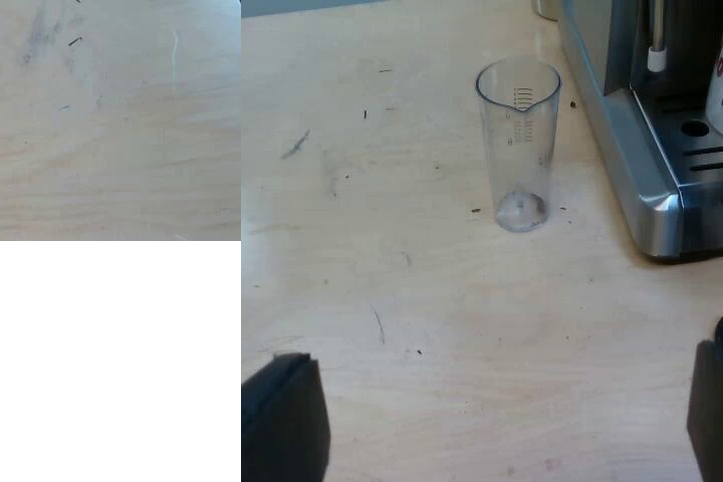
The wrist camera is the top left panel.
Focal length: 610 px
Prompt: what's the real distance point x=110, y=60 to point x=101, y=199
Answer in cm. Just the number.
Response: 9.7

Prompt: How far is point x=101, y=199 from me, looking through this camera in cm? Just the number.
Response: 31.9

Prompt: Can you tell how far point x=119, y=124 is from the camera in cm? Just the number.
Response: 34.8

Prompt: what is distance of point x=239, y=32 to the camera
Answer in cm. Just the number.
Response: 38.3

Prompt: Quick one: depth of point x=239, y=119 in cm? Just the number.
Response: 34.3

